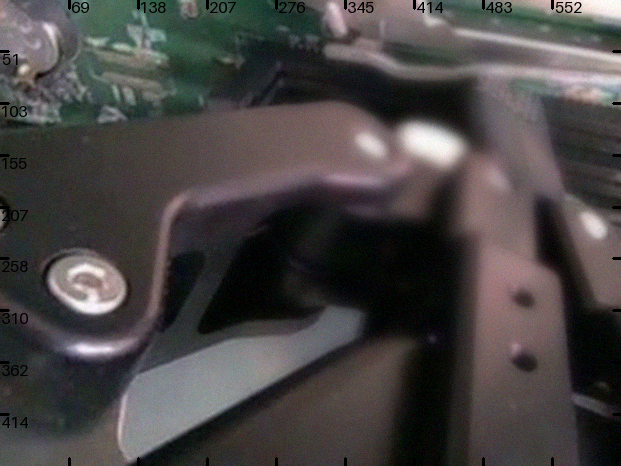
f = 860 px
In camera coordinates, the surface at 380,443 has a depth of 3 inches.
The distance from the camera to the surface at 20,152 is 3 inches.
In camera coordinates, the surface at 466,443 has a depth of 3 inches.
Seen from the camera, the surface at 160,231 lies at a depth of 3 inches.
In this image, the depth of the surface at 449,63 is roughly 6 inches.
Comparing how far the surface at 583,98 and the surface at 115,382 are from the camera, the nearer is the surface at 115,382.
